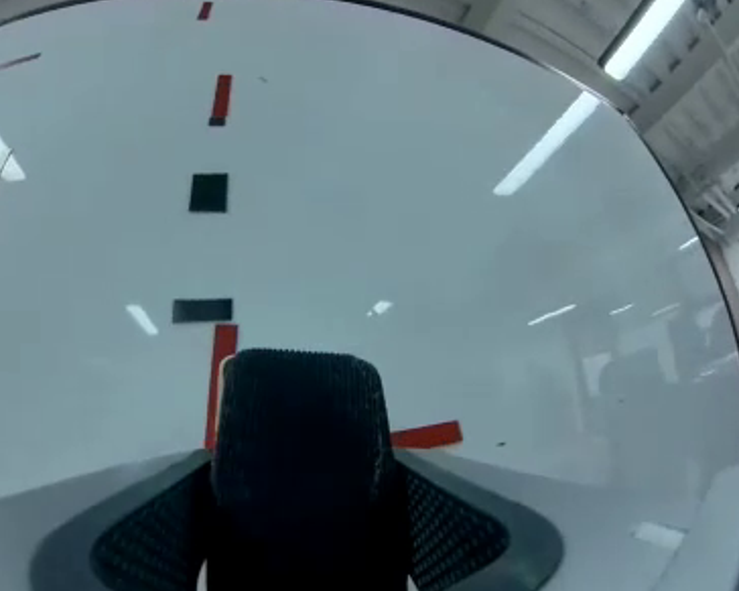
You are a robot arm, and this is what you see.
Input: From where the camera sits, does the surface at [557, 208] lie nearer than the surface at [110, 94]?
[1] Yes
[2] No
Output: 2
Input: Next: the surface at [226, 74] or the surface at [317, 289], which is closer to the camera?
[1] the surface at [226, 74]
[2] the surface at [317, 289]
Output: 2
Input: the surface at [244, 285] further from lens than the surface at [476, 92]
[1] Yes
[2] No
Output: 2
